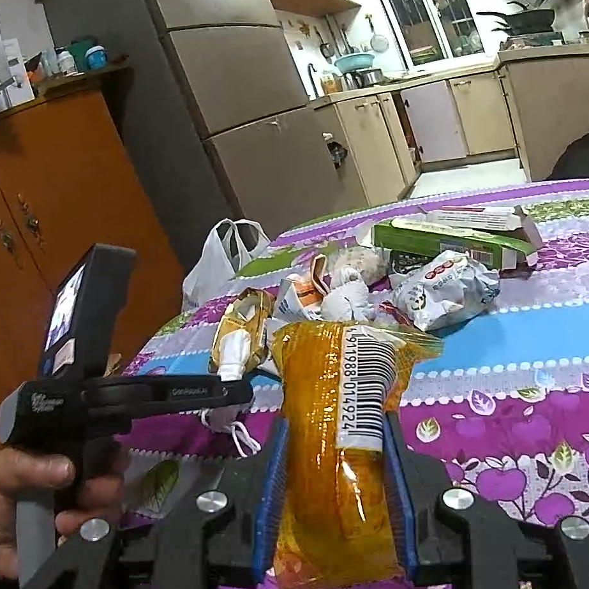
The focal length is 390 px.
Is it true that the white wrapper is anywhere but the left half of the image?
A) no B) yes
B
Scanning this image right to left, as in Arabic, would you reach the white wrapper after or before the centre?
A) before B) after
A
